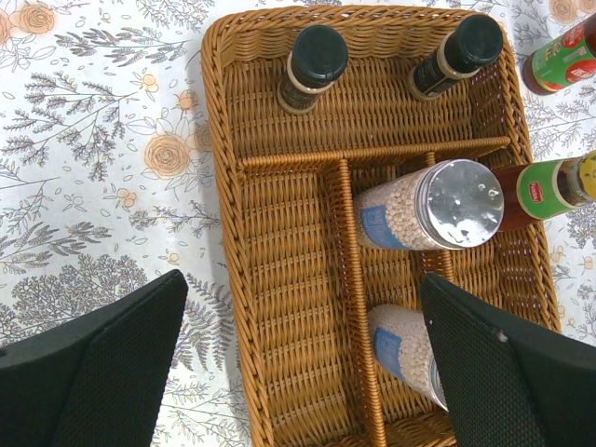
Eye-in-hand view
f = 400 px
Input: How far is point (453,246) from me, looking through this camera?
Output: 250 mm
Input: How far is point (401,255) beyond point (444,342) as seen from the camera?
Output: 279 mm
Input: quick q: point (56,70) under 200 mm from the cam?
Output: no
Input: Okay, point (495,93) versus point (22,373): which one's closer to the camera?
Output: point (22,373)
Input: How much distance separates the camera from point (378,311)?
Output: 371 mm
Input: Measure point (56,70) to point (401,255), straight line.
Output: 361 mm
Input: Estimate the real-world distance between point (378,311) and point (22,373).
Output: 335 mm
